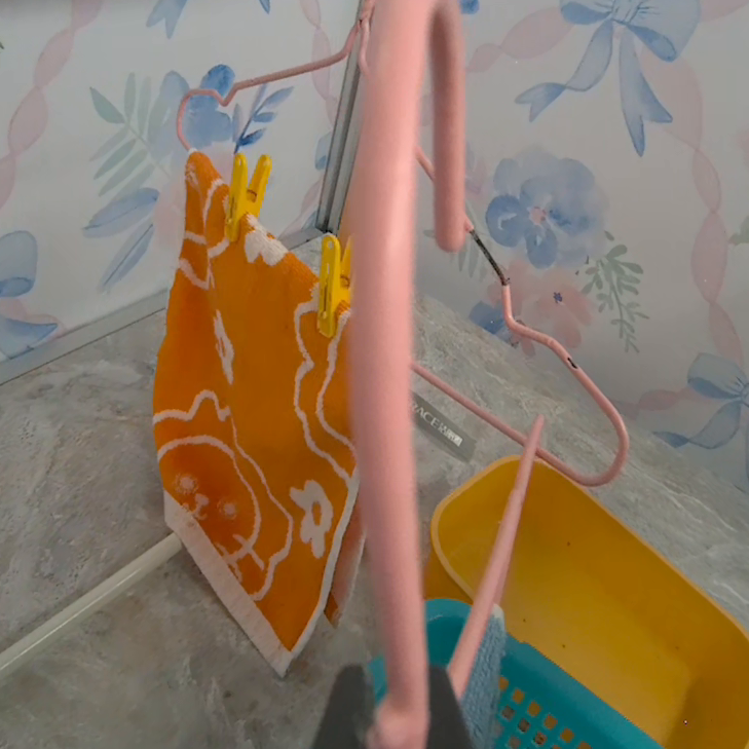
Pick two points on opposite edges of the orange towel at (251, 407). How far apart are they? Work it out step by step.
True size ≈ 27.3 cm
Endpoints: (238, 239), (272, 667)
Size in pixels = √((272 - 238)² + (667 - 239)²) = 429 px
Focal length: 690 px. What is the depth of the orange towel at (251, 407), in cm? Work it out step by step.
Distance from the camera = focal length × true size / size in pixels = 690 × 27.3 / 429 = 43.9 cm
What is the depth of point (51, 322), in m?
0.66
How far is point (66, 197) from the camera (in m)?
0.61
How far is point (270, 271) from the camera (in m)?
0.42
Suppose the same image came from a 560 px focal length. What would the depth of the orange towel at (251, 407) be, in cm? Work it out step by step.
Distance from the camera = focal length × true size / size in pixels = 560 × 27.3 / 429 = 35.6 cm
